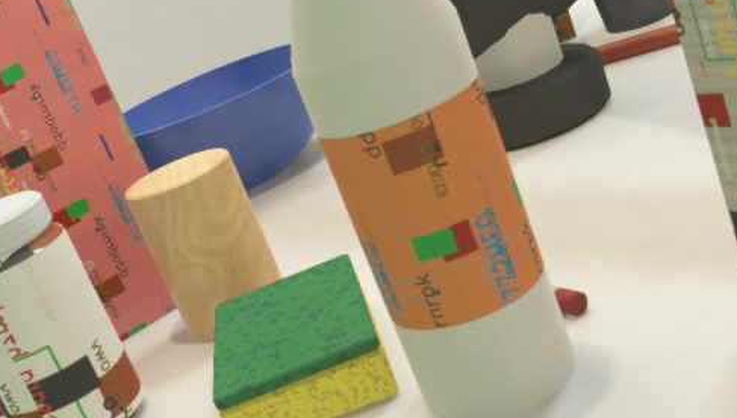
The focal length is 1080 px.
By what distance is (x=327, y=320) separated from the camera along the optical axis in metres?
0.454

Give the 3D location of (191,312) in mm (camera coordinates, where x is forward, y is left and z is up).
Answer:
(556, 92, -54)

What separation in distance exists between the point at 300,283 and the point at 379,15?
0.191m

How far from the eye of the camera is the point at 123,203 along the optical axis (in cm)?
60.7

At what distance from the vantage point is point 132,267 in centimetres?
61.2

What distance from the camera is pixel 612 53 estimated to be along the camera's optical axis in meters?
0.765

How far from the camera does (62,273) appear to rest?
1.555 feet

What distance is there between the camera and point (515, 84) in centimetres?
67.3

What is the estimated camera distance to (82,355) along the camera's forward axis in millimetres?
477

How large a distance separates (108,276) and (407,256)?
0.283m

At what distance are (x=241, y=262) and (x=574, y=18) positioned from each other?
51.0cm

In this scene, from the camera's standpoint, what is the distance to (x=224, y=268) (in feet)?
1.787

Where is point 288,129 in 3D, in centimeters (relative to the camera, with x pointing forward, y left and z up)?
(79.0, 5.9, 5.8)
